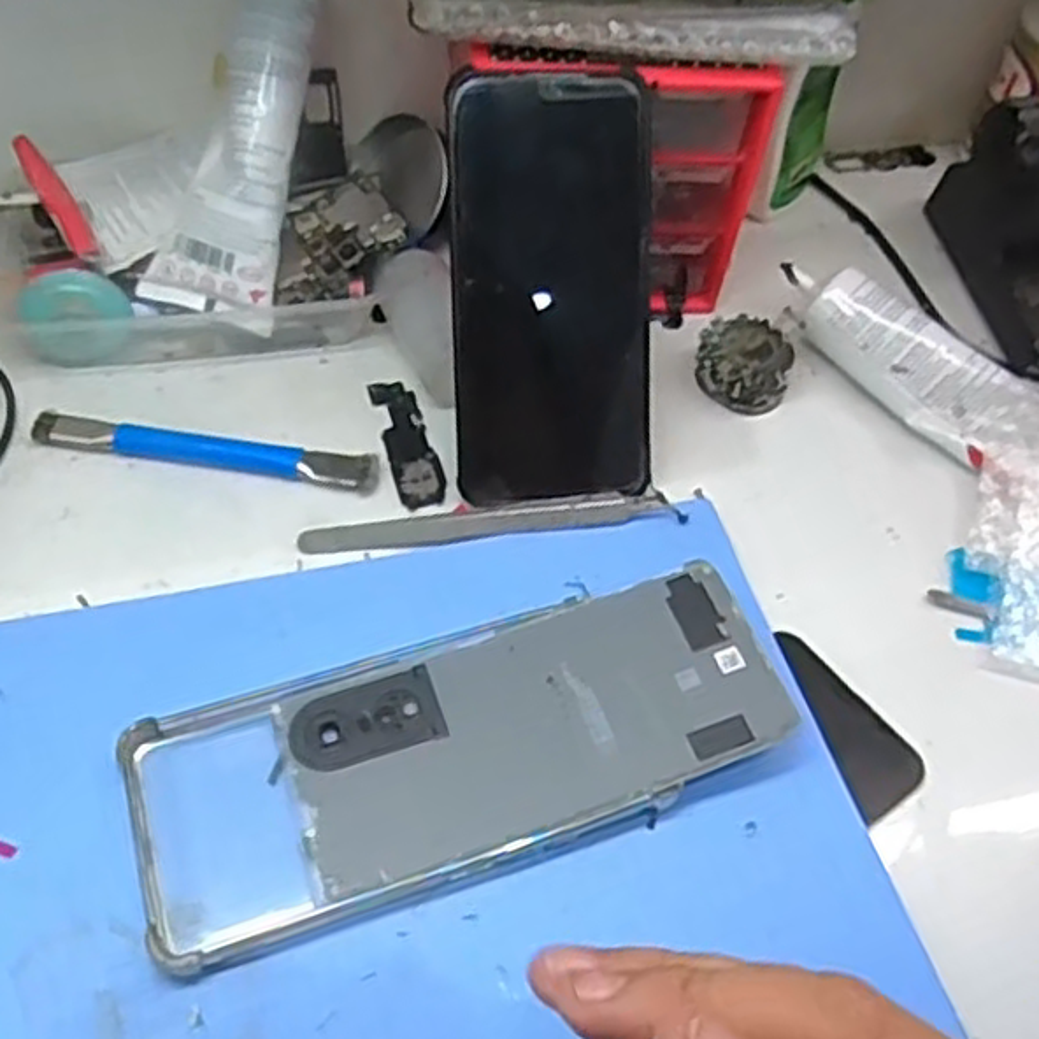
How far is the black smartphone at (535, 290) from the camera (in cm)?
41.8
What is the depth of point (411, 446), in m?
0.451
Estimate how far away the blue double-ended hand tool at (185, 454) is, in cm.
43.7
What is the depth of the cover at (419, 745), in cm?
35.2
